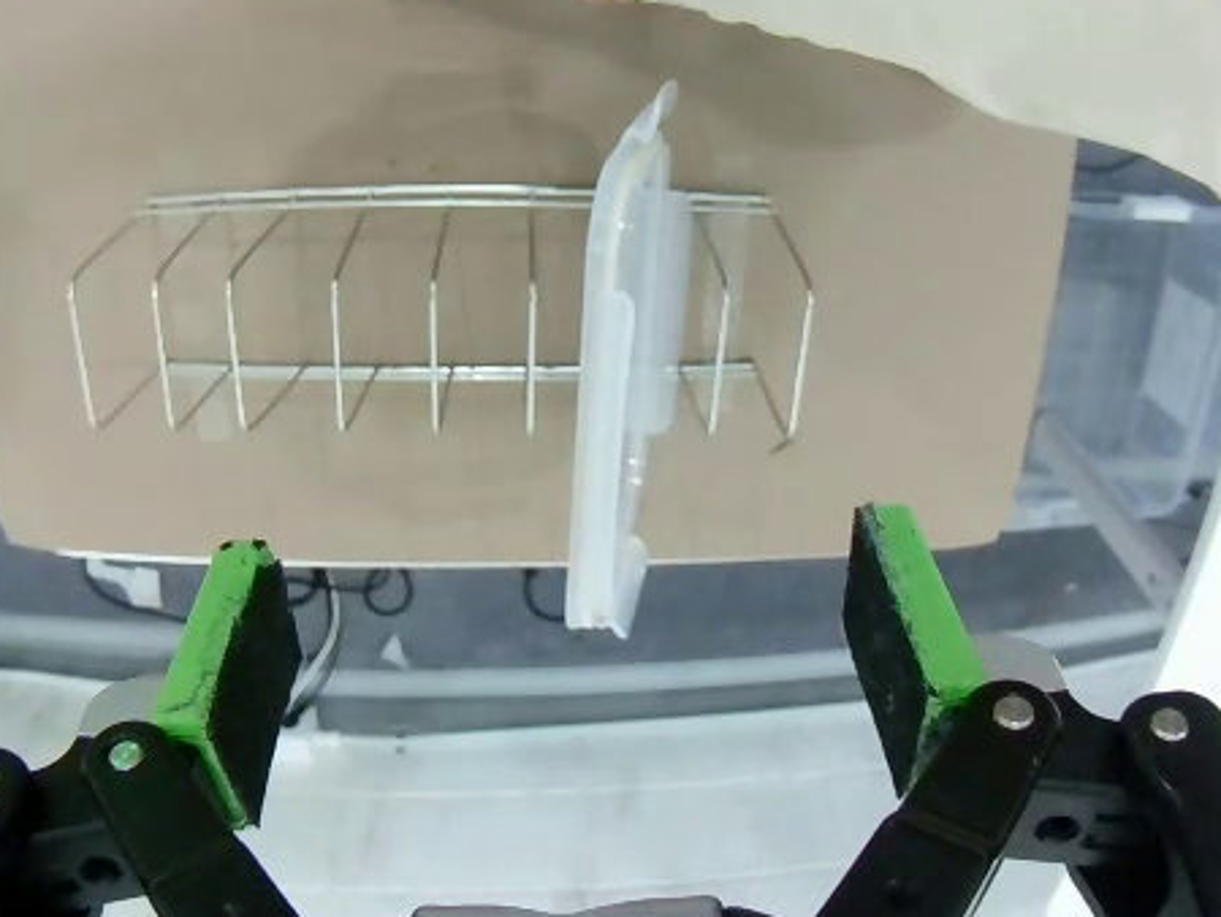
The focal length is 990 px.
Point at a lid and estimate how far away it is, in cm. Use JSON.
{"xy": [636, 245], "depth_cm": 31.1}
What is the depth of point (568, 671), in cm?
172.2
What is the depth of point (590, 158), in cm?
44.7
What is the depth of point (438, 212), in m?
0.453
